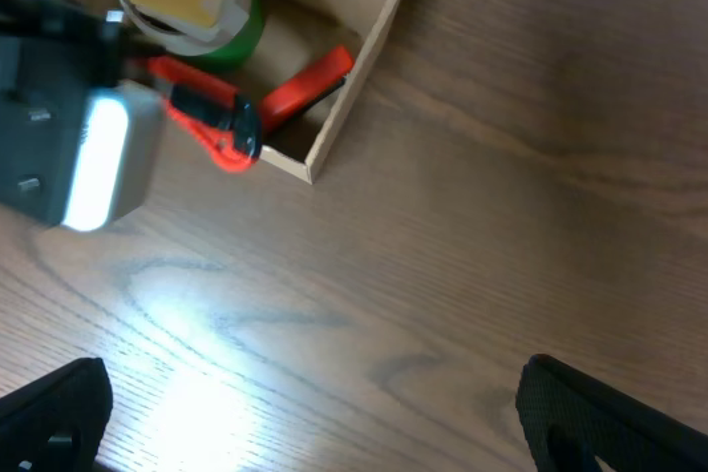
**Question:** Tell me whether the yellow notepad at (203, 17) is left or right of the end effector.
**Answer:** left

**Question:** how far is the yellow notepad at (203, 17) in front of gripper along the direction its pointing
I need it in inches. Leave out the unit.
**Answer:** 8.8

